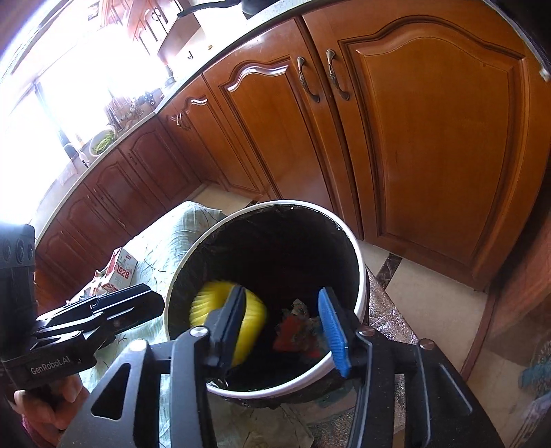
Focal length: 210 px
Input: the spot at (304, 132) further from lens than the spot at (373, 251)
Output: No.
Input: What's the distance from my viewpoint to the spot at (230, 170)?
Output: 105.1cm.
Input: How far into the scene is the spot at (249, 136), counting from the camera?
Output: 69.5cm.
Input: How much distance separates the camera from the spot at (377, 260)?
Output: 67.3cm.
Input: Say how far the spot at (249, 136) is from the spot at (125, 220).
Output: 121.0cm.
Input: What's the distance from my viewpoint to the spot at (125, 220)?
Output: 126.9cm.
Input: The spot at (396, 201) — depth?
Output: 47.0cm.
